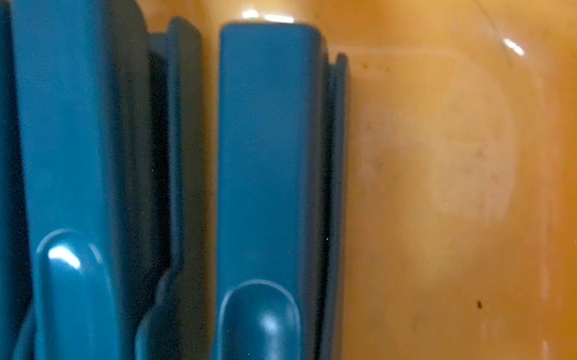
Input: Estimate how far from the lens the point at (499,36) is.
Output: ~9.4 cm.
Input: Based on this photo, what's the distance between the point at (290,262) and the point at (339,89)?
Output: ~4.1 cm.
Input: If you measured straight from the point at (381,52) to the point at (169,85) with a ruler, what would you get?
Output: ~5.2 cm.
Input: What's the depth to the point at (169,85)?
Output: ~10.4 cm.
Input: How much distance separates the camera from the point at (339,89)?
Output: ~9.9 cm.
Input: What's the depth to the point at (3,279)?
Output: ~10.0 cm.
